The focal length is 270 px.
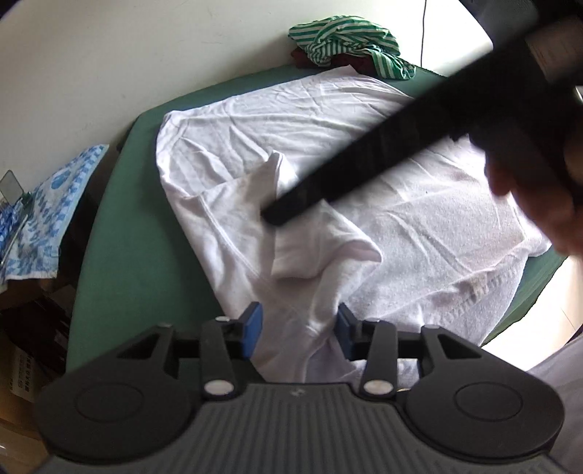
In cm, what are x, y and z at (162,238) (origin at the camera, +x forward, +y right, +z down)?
(25.2, -14.1, -0.4)

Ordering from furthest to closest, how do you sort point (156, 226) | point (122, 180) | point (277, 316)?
point (122, 180) > point (156, 226) > point (277, 316)

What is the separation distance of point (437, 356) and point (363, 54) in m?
0.66

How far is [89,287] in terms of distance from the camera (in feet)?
0.73

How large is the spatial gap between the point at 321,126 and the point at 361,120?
0.06 meters

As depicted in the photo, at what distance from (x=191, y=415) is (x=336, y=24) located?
0.70 meters

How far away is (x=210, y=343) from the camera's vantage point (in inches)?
3.22

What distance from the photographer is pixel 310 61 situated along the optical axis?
59.9cm

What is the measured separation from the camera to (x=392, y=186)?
236 mm

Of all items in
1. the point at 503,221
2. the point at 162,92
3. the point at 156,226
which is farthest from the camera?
the point at 162,92

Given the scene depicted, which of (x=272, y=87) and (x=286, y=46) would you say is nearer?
(x=272, y=87)

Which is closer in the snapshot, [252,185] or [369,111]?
[252,185]

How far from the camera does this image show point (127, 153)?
0.42m

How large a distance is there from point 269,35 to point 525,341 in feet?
4.57

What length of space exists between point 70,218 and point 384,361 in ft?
1.78

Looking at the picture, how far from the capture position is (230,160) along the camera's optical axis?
328mm

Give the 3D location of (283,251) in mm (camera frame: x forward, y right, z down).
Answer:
(201, -13, 6)

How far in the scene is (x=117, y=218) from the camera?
0.29 m

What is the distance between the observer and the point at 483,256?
17.8cm

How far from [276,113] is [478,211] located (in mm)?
344

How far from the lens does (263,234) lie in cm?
22.8

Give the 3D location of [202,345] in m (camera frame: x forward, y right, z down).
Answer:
(0.080, -0.032, 0.033)
